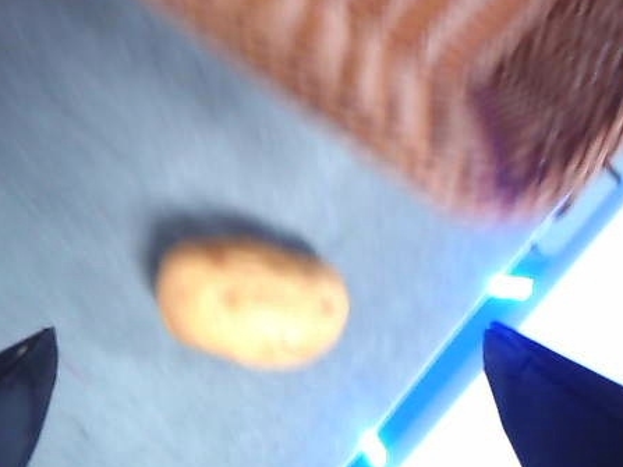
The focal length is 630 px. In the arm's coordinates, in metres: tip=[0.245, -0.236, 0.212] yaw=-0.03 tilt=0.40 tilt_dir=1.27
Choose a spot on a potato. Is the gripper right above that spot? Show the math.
Potato: pixel (251, 303)
Where the gripper would land: (234, 286)
Offset right in the picture ~ 0.008 m
Offset up in the picture ~ -0.008 m
Picture right, in the arm's axes = (cos(yaw), sin(yaw)) = (cos(-0.03), sin(-0.03)) = (1.000, -0.030)
Picture up, in the arm's axes = (-sin(yaw), cos(yaw)) = (0.030, 1.000)
Move = offset right * picture right + offset up * picture up = 0.008 * (1.000, -0.030) + (-0.008) * (0.030, 1.000) = (0.008, -0.008) m
Target = tip + move = (0.245, -0.236) + (0.008, -0.008) = (0.253, -0.244) m
Length of the move = sqrt(0.008**2 + (-0.008)**2) = 0.011 m
Lined up (within 0.02 m)? 0.011 < 0.02, so yes
